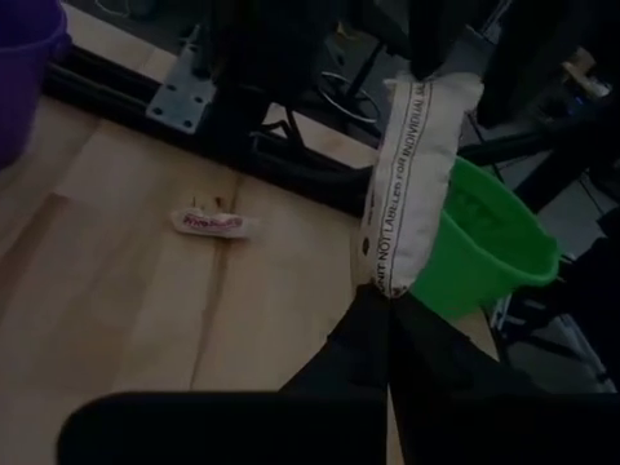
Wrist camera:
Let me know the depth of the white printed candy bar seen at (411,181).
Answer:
It's about 0.102 m away.
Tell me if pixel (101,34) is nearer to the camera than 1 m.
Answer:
Yes
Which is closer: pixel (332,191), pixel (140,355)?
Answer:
The closer one is pixel (140,355).
